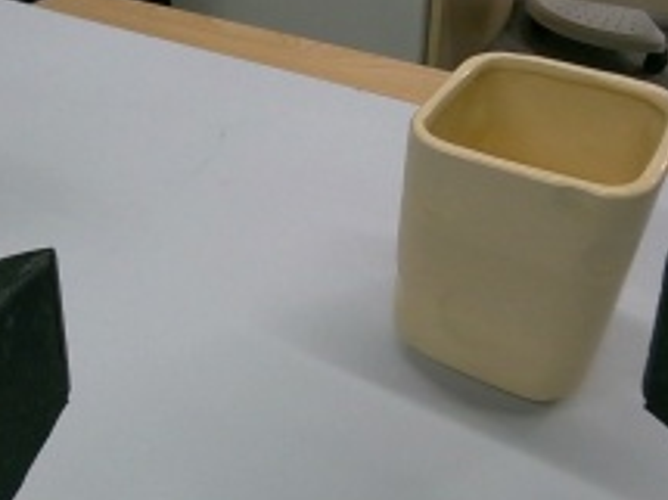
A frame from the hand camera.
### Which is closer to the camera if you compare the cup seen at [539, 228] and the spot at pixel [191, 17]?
The cup seen at [539, 228]

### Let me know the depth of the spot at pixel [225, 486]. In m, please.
0.25 m

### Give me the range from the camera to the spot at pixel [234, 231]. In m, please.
0.36 m

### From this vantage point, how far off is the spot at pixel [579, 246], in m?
0.22 m

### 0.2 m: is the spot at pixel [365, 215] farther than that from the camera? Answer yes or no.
Yes

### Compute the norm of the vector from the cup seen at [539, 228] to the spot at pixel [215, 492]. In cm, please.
15 cm

